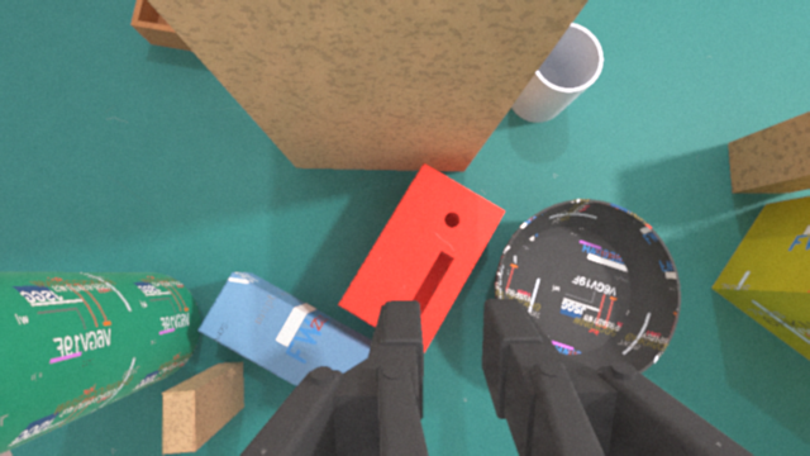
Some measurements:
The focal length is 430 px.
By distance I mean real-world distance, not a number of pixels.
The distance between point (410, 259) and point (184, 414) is 4.1in.
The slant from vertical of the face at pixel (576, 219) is 32 degrees.
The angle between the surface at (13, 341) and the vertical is 0 degrees.
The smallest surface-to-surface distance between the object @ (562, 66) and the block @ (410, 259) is 2.3in.
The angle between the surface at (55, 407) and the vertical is 0 degrees.
